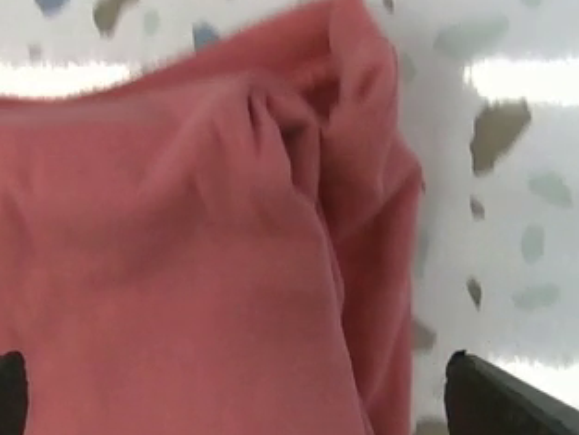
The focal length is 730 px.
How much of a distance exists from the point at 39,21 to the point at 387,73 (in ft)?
0.404

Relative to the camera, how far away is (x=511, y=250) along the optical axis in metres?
0.230

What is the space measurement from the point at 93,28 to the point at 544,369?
0.182m

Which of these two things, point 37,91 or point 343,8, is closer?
point 343,8

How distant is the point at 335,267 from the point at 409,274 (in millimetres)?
36

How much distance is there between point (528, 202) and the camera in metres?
0.227

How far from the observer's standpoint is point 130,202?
18.9 centimetres

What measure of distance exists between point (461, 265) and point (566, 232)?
0.032m

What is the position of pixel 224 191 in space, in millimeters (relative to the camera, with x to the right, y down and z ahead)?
(-16, -6, 184)

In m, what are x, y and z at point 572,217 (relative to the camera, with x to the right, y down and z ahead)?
(0.085, 0.000, 0.225)

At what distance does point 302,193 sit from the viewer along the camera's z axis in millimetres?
185

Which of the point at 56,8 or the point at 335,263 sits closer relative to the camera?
the point at 335,263

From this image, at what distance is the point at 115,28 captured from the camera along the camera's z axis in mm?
238

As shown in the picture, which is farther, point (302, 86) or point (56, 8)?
point (56, 8)

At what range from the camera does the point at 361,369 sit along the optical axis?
8.81 inches

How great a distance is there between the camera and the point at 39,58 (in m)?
0.243

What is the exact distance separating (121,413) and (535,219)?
0.140 m

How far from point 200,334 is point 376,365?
0.184 feet

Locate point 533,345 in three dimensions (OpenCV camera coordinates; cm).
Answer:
(7.7, 4.1, 23.3)

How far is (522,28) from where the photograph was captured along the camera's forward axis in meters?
0.220

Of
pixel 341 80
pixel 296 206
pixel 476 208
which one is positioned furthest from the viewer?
pixel 476 208

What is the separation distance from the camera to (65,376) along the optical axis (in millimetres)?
215

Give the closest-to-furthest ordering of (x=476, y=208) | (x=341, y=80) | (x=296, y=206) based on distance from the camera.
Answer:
(x=296, y=206) → (x=341, y=80) → (x=476, y=208)
